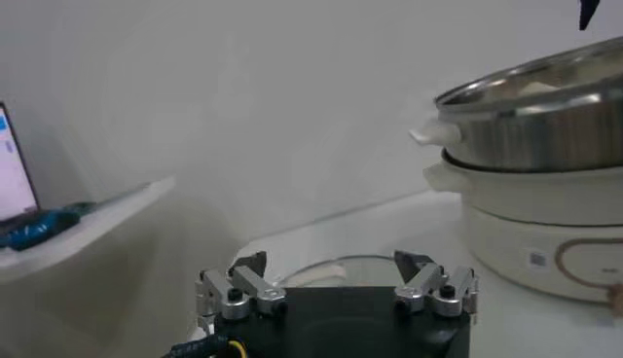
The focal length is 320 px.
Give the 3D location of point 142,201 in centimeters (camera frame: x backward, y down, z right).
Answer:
(-53.8, 3.4, -29.1)

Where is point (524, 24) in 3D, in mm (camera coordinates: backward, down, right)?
(-623, -310, 413)

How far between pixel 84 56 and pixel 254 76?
14.84 inches

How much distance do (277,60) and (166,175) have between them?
1.201 feet

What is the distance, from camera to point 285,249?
65.9cm

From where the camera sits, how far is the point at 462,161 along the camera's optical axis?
1.214 ft

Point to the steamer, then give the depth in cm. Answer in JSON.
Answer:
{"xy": [545, 165], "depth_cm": 27.9}

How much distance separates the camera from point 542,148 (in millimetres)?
276

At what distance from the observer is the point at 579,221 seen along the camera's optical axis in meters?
0.282

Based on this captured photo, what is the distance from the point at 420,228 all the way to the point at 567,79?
30.9cm

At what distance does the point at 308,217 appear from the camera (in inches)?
29.52

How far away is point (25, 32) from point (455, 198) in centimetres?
96.7

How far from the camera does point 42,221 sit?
16.56 inches

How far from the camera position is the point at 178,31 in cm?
66.3

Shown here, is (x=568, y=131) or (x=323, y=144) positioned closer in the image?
(x=568, y=131)

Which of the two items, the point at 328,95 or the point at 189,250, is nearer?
the point at 328,95

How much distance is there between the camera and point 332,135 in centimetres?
70.0

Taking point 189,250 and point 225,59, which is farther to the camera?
point 189,250
